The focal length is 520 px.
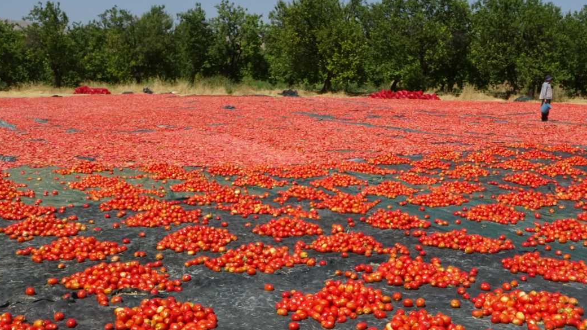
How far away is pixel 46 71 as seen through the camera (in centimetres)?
5785

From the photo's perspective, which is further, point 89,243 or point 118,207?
point 118,207

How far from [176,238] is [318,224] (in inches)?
92.7

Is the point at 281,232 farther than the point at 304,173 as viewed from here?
No

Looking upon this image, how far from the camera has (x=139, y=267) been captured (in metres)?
6.70

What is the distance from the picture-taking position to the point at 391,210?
954 centimetres

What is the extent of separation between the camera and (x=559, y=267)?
6557 mm

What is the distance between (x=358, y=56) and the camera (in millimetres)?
49831

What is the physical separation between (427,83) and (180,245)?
47.4 m

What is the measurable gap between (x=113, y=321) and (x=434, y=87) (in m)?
51.1

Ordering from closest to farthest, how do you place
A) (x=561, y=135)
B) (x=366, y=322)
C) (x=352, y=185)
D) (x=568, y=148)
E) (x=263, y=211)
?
(x=366, y=322) → (x=263, y=211) → (x=352, y=185) → (x=568, y=148) → (x=561, y=135)

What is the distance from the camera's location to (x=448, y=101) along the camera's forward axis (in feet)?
134

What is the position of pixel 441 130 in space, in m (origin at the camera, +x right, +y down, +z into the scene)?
(6.13, -1.45, 21.20)

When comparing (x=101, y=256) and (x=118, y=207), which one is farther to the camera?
(x=118, y=207)

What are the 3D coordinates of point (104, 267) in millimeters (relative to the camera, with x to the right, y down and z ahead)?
(-2362, 1282, 6642)

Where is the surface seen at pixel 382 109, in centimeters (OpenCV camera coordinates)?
(549, -342, 3199)

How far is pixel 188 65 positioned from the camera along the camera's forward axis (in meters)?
58.0

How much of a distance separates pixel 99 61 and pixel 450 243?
56.7 meters

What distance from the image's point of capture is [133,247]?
7.64m

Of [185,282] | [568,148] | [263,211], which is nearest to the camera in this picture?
[185,282]

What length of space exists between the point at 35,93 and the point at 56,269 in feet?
146

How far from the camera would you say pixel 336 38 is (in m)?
49.7

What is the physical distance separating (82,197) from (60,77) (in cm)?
5002
